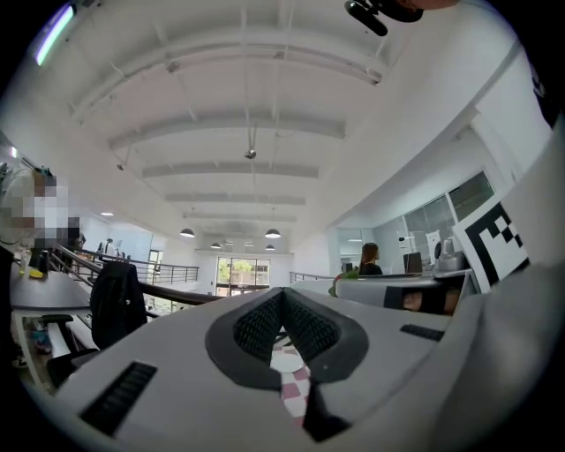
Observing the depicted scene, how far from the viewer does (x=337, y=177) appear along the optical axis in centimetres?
289.0

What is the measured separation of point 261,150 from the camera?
3.113m

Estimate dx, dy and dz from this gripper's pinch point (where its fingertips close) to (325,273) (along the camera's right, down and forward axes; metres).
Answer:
(1.282, 1.415, 3.672)

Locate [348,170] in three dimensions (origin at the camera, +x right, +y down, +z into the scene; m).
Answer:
(1.322, -1.086, 2.417)

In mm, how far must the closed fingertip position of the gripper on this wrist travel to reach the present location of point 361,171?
2502

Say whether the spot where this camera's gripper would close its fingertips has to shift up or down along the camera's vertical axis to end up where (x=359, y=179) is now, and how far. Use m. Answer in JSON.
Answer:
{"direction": "up", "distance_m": 0.835}

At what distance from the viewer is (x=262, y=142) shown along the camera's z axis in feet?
9.406

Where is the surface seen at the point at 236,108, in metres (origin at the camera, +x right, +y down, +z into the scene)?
(-0.871, -2.197, 1.957)

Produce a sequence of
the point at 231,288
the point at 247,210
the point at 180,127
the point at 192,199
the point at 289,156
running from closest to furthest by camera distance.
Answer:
the point at 180,127 → the point at 289,156 → the point at 192,199 → the point at 247,210 → the point at 231,288

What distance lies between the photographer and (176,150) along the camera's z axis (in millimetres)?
2771

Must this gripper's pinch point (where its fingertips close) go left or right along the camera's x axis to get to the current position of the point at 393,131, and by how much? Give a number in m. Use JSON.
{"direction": "right", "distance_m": 1.434}

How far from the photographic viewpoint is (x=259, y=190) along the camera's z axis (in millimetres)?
4701

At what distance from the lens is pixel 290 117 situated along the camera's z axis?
2.192 m

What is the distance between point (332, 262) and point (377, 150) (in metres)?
3.010

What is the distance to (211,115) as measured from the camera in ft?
6.603

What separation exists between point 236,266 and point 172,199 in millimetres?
5272

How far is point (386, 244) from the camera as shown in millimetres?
3541

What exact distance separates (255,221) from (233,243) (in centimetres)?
252.3

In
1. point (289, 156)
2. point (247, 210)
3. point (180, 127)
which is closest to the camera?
point (180, 127)

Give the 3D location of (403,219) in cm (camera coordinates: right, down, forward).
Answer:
(334.4, -14.6, 292.5)

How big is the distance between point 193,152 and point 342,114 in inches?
145.29

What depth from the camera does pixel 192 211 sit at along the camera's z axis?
5.950m

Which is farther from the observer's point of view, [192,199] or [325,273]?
[192,199]

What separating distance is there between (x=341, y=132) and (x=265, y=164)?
7.065 feet

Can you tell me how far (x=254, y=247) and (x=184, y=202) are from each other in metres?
4.596

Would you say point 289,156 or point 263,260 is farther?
point 263,260

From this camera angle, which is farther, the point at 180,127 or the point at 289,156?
the point at 289,156
